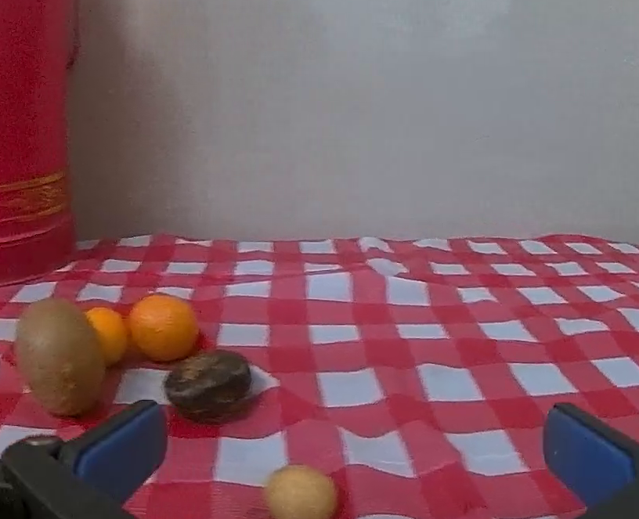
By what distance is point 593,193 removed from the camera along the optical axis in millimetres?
588

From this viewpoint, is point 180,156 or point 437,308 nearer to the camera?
point 437,308

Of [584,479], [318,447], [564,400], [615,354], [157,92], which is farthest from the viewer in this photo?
[157,92]

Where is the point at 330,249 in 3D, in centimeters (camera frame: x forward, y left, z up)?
(52.9, -1.0, 0.9)

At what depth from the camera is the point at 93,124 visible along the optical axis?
20.79 inches

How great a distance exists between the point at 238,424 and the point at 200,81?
0.369m

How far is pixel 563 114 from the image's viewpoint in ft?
1.838

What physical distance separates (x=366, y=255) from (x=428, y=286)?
9.2 cm

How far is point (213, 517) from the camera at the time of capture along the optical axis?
7.99 inches

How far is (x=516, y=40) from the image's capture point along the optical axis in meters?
0.535

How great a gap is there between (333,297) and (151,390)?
0.158 m

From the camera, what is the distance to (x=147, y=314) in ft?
1.028

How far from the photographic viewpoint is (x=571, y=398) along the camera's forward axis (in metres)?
0.287

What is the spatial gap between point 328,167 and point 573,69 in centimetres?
27.9

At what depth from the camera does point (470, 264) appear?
0.500 meters

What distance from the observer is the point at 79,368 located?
0.247 metres

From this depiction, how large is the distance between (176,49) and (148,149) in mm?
99

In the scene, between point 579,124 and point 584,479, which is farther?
point 579,124

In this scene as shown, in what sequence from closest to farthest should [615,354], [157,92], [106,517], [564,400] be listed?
[106,517]
[564,400]
[615,354]
[157,92]

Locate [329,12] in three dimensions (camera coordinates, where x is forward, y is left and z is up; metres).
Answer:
(0.517, -0.007, 0.233)

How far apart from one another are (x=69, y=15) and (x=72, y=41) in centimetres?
5.4

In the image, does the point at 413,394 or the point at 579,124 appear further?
the point at 579,124

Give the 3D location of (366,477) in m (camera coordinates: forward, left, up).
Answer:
(0.216, -0.018, -0.085)
